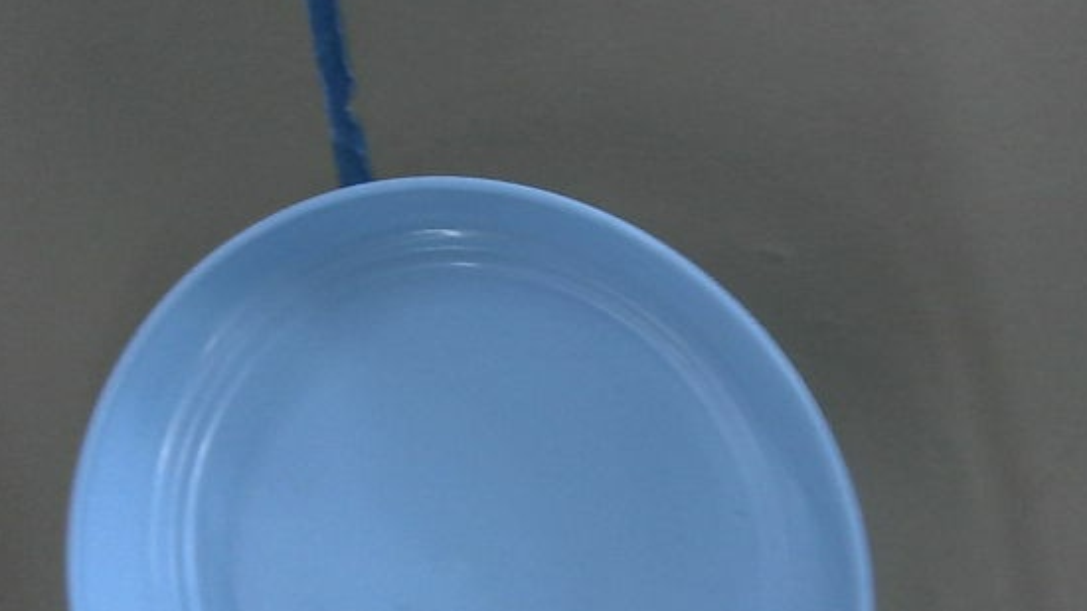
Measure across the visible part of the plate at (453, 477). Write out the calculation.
True span ≈ 19.1 cm
Edge pixels: (76, 480), (846, 480)
Apparent span = 846 - 76 = 770 px
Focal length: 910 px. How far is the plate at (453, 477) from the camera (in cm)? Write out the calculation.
Distance = focal length * true span / apparent span = 910 * 19.1 / 770 = 22.6 cm
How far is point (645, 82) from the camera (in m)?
0.237
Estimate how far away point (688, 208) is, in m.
0.235
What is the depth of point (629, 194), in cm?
23.8
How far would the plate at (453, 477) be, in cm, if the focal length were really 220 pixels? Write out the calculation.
Distance = focal length * true span / apparent span = 220 * 19.1 / 770 = 5.5 cm
